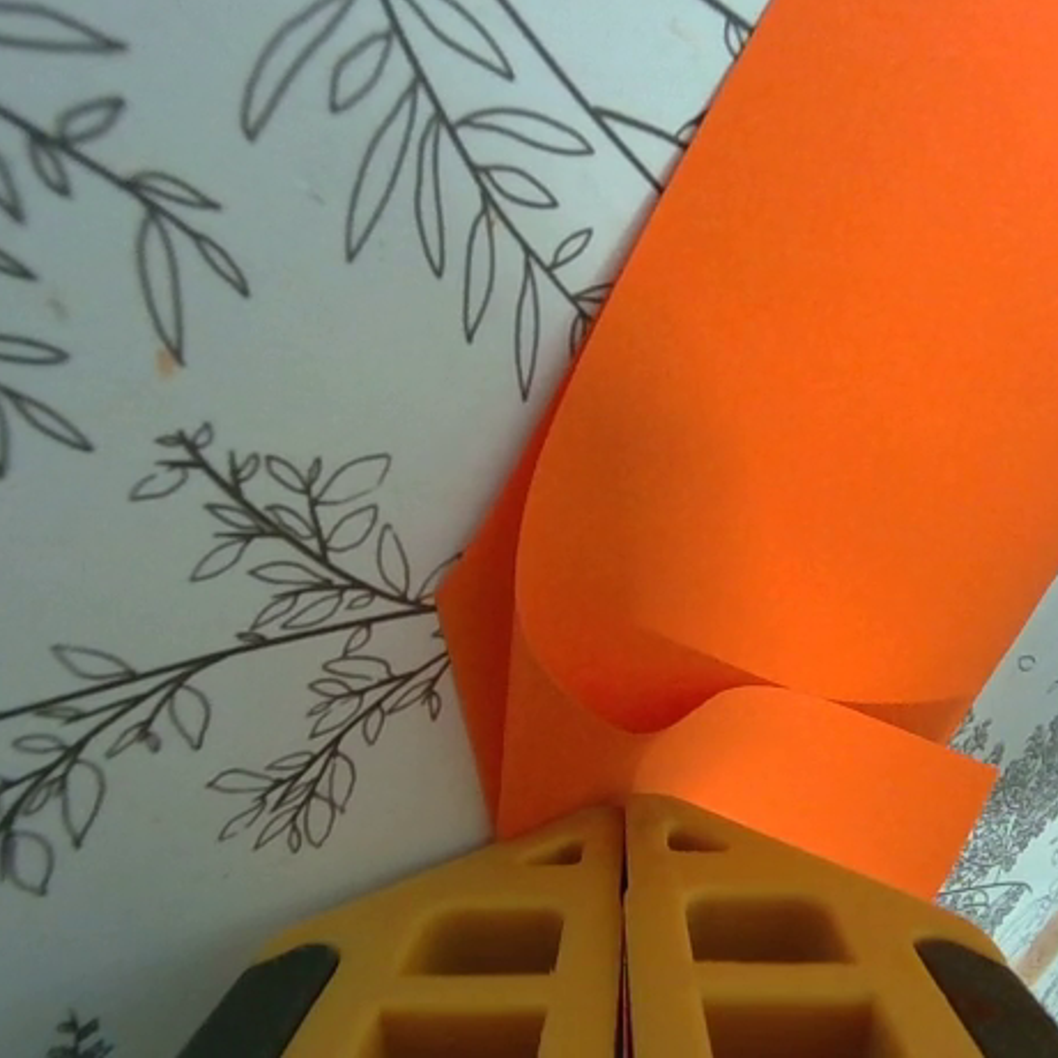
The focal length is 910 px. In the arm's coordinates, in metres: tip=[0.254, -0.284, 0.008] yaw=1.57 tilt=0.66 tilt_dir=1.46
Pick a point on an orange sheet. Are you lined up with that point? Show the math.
Orange sheet: pixel (978, 194)
Spot straight below the gripper: (614, 834)
Error right in the picture ~ 0.041 m
Error up in the picture ~ 0.060 m
Picture right, in the arm's axes = (cos(yaw), sin(yaw)) = (cos(1.57), sin(1.57)) = (0.001, 1.000)
Picture up, in the arm's axes = (-sin(yaw), cos(yaw)) = (-1.000, 0.001)
Move = error right * picture right + error up * picture up = 0.041 * (0.001, 1.000) + 0.060 * (-1.000, 0.001) = (-0.060, 0.041) m
Target = tip + move = (0.254, -0.284) + (-0.060, 0.041) = (0.194, -0.243) m
Distance to move = sqrt((-0.060)**2 + 0.041**2) = 0.073 m
Lined up (within 0.02 m)? 0.073 >= 0.02, so no
